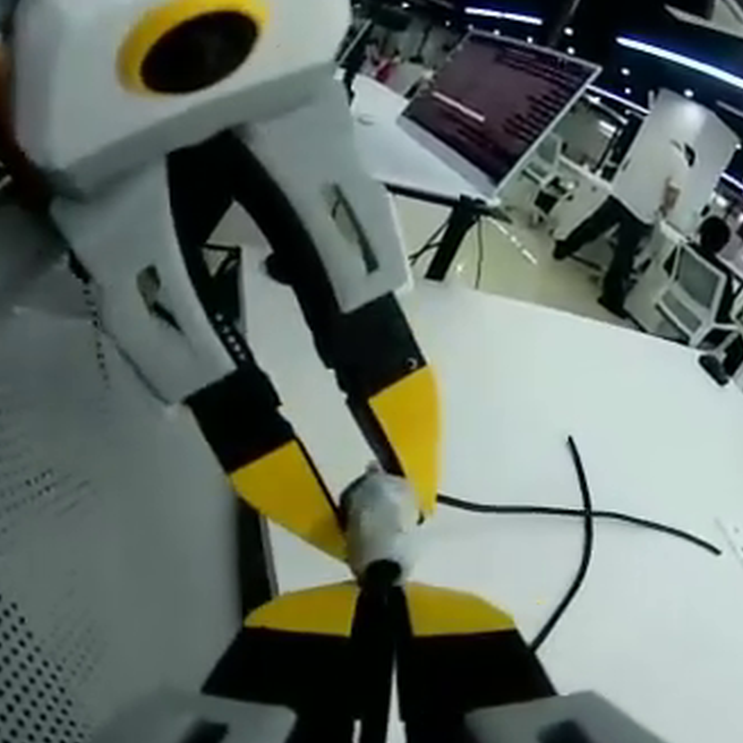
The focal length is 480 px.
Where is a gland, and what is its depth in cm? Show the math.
Position in the image: (377, 504)
Opposite edges: (344, 524), (416, 517)
Size in pixels = √((416 − 344)² + (524 − 517)²) = 72 px
Real size ≈ 2.0 cm
Depth = focal length × real size ÷ size in pixels = 480 × 2.0 ÷ 72 = 13.3 cm
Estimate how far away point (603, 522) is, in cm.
43.5
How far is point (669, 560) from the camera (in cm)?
42.2
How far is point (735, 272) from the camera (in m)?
2.462
